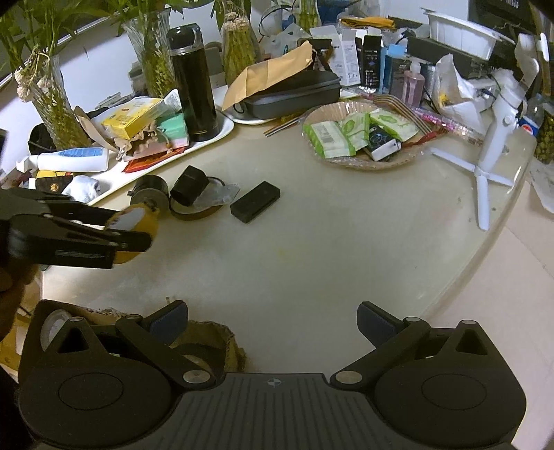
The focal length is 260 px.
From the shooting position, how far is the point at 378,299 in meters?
0.257

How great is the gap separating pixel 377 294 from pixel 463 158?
1.176 ft

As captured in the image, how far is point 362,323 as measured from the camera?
0.121 metres

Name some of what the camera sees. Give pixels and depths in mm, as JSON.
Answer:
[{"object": "case", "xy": [137, 221], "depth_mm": 216}, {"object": "tabletop", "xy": [329, 249], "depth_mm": 301}, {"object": "brown box", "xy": [207, 342], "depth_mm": 206}]

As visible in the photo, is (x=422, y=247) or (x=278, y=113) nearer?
(x=422, y=247)

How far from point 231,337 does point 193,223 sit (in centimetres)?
21.6

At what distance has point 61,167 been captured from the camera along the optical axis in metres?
0.379

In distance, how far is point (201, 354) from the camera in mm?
210

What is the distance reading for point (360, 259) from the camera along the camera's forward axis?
28.9 cm

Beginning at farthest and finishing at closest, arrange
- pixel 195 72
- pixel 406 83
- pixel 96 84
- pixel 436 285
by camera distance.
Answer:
1. pixel 96 84
2. pixel 406 83
3. pixel 195 72
4. pixel 436 285

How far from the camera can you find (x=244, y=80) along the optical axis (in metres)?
0.429

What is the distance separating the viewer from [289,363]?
22.5 centimetres

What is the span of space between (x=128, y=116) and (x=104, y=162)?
4.67 inches

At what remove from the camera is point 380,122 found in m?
0.421

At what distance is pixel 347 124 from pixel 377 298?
0.310 metres

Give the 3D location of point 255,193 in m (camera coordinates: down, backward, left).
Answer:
(-0.064, -0.348, 0.025)

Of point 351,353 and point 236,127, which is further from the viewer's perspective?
point 236,127

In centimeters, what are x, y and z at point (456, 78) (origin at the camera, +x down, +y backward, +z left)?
(-34.3, -36.2, -38.6)
